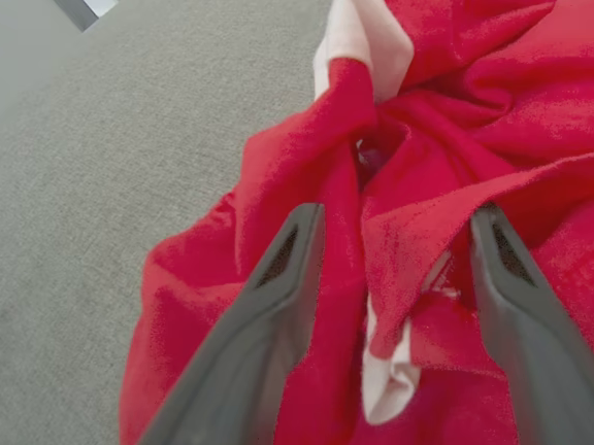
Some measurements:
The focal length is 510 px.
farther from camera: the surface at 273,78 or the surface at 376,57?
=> The surface at 273,78
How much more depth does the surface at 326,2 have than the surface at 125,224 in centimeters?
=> 4.1 cm
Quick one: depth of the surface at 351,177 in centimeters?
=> 14.6 cm
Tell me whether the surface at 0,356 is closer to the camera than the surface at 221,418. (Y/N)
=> N
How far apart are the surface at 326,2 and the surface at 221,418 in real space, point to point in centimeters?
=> 28.9 cm
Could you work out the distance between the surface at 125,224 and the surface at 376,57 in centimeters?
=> 16.7 cm
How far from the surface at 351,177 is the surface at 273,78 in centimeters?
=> 15.1 cm
